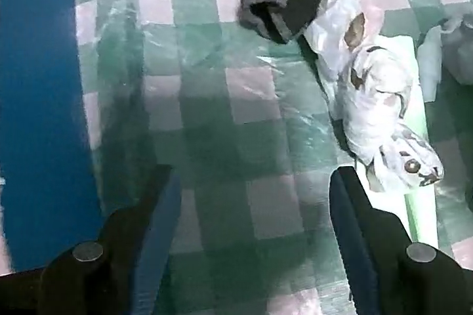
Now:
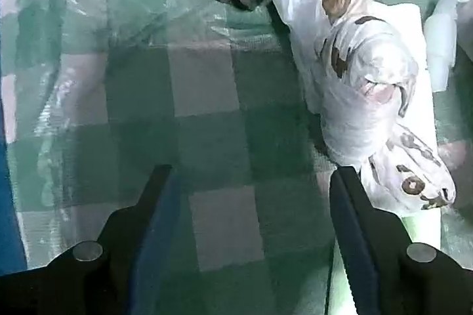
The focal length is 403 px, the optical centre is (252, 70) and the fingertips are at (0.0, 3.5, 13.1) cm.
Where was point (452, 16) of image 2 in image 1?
[438, 44]
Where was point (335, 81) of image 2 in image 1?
[354, 92]
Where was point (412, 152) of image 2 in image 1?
[410, 142]
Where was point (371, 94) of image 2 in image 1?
[380, 100]
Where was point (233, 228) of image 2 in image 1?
[278, 207]
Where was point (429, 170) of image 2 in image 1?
[423, 154]
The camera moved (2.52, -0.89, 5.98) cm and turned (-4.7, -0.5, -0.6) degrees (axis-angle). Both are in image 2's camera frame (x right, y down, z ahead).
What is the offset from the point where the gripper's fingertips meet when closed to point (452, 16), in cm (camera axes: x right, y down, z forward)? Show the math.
Same point in image 1: (438, 44)
Lens distortion: too large to triangulate
Depth by eye ~ 18.9 cm
Right of the camera ~ 10.4 cm
Down from the camera ~ -2.8 cm
Offset = (right, down, depth) - fingertips = (10.4, -2.8, 18.9) - (0.0, 3.5, 13.1) = (10.4, -6.3, 5.8) cm
If I closed now, would that point be between the fingertips? no
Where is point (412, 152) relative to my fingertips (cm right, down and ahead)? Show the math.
Same point in image 1: (410, 142)
Lens distortion: large, but it has little effect on this depth
With the camera's turn undone = (410, 142) rotated by (4.7, 0.5, 0.6) degrees = (412, 110)
Disparity in y = 110 - 152 = -42 px
Pixels from centre = 110 - 70 = 40 px
Depth = (focal length * move down - pixels from centre * move ahead) / disparity = (403 * (-0.89) - 40 * 5.98) / (-42) = (-358.67 - 239.2) / (-42) = -597.87 / (-42) = 14.2 cm
Right of the camera ~ 6.1 cm
Down from the camera ~ 3.1 cm
Offset = (right, down, depth) - fingertips = (6.1, 3.1, 14.2) - (0.0, 3.5, 13.1) = (6.1, -0.4, 1.1) cm
If I closed now, would that point be between the fingertips? no
